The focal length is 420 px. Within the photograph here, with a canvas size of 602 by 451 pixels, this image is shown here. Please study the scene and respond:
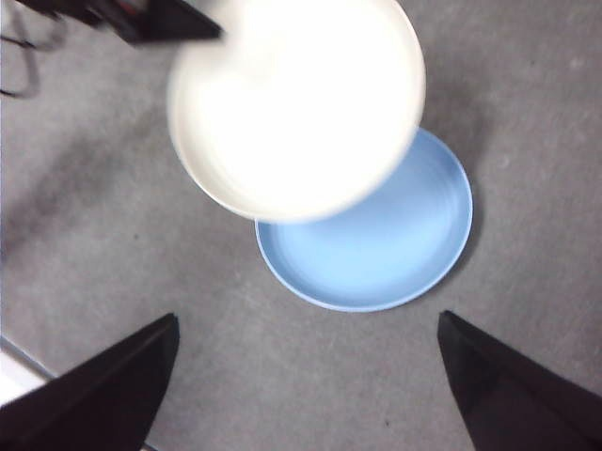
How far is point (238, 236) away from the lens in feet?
1.426

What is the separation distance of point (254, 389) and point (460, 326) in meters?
0.292

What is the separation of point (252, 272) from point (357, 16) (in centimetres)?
24.2

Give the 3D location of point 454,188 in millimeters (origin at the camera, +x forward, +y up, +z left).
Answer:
(390, 33, -134)

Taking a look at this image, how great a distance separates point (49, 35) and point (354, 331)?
26.47 inches

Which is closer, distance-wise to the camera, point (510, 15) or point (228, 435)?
point (228, 435)

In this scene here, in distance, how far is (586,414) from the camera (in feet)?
0.234

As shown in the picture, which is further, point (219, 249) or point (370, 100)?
point (219, 249)

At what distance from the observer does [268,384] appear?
0.362 m

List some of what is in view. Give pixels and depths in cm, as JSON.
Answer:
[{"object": "glossy mid-blue round plate", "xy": [376, 246], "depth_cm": 39.5}]

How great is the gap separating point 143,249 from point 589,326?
415 mm

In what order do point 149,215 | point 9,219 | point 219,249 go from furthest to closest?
point 9,219, point 149,215, point 219,249

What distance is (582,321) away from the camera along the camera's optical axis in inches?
13.15

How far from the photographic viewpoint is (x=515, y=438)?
0.085 m

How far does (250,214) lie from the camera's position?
327 millimetres

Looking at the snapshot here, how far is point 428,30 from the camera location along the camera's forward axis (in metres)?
0.508

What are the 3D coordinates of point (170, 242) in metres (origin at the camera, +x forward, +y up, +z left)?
(0.448, -0.020, 0.145)

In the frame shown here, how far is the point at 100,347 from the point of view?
1.353ft
